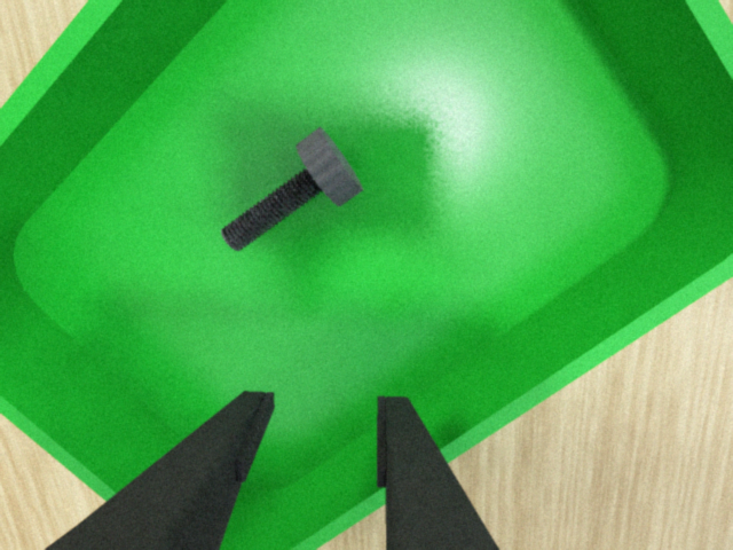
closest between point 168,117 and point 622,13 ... point 622,13
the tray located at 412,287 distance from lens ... 12.6 centimeters
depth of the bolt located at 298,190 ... 10.7 centimeters
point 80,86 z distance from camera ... 9.3 centimeters
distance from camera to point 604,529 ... 15.1 centimeters
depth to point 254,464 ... 14.6 centimeters
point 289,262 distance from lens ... 12.5 centimeters
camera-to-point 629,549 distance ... 15.3 centimeters
